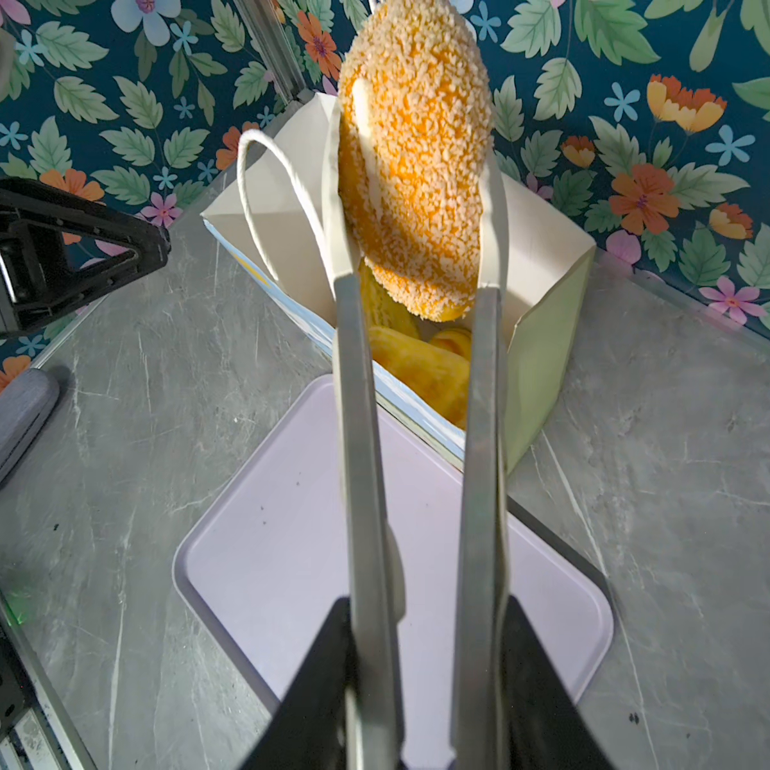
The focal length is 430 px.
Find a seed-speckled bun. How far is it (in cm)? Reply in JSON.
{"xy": [410, 158], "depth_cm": 14.4}
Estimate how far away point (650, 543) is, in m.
0.399
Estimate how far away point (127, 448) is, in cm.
53.2
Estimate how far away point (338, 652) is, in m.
0.074
